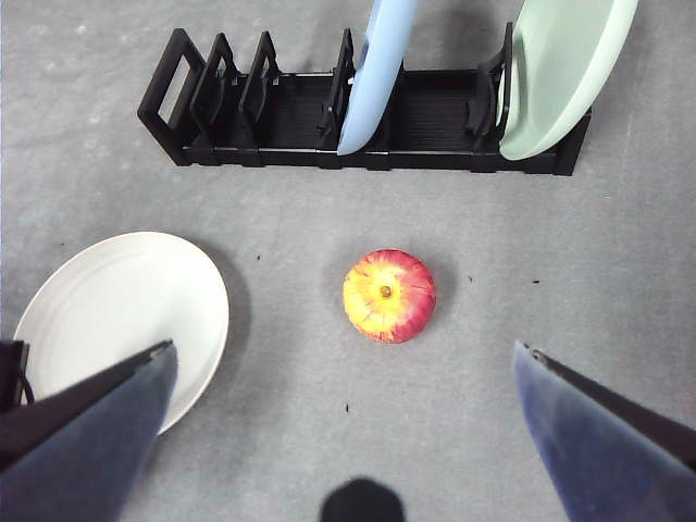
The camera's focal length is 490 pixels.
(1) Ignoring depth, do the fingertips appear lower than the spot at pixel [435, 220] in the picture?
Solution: yes
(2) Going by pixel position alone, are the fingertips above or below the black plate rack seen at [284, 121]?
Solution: below
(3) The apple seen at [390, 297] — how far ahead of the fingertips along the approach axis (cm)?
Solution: 21.1 cm
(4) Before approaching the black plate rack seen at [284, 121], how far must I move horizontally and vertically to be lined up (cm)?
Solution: left by 7.6 cm; up by 2.0 cm
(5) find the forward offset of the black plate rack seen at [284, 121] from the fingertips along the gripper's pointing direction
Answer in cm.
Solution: 42.9 cm
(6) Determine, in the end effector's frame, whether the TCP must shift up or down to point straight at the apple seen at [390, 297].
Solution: down
